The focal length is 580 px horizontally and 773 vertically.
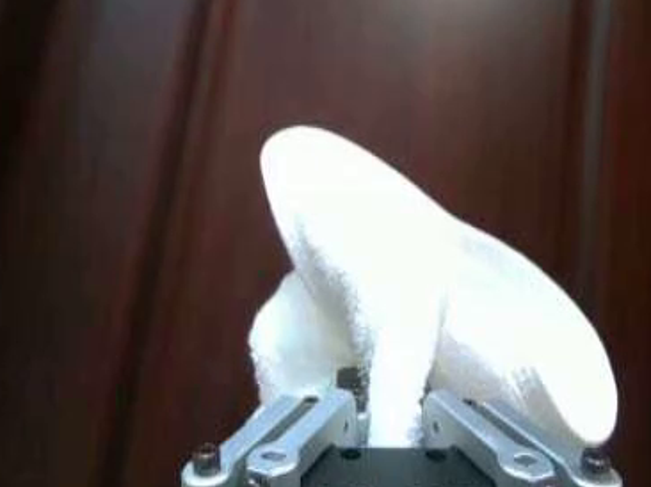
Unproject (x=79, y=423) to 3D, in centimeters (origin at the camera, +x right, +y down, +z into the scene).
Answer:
(-19.0, 10.5, 47.2)

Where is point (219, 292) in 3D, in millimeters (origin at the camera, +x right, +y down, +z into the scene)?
(-88, 31, 507)

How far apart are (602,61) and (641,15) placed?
0.233 feet

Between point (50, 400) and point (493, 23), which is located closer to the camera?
point (50, 400)

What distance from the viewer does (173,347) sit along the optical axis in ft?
1.624

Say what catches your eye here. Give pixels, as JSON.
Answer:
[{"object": "towel", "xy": [433, 294]}]

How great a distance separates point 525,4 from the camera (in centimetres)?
60.3

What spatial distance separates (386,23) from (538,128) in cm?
17.7

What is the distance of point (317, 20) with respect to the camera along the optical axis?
55.1 cm

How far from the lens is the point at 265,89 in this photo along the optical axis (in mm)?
535

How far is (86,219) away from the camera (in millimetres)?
486

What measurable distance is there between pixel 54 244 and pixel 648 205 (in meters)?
0.576

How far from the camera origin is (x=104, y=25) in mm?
507

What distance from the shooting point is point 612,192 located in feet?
1.958

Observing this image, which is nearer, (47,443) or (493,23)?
(47,443)

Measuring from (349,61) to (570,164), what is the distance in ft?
0.803

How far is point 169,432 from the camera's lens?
488 millimetres
